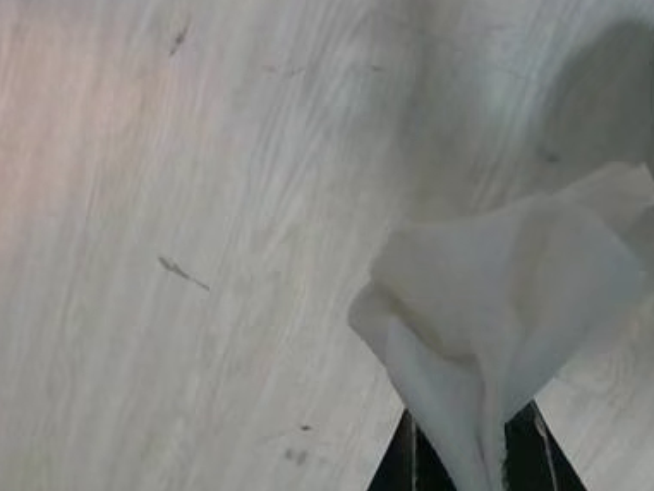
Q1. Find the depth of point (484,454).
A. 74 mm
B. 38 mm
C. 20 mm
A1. A. 74 mm

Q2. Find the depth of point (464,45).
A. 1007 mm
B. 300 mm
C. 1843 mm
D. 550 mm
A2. D. 550 mm

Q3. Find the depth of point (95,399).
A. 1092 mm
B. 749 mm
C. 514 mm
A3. B. 749 mm

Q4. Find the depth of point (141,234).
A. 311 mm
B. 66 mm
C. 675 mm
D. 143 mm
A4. C. 675 mm

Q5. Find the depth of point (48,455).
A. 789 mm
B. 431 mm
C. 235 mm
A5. A. 789 mm

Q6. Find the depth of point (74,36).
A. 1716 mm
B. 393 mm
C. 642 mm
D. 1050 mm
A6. C. 642 mm

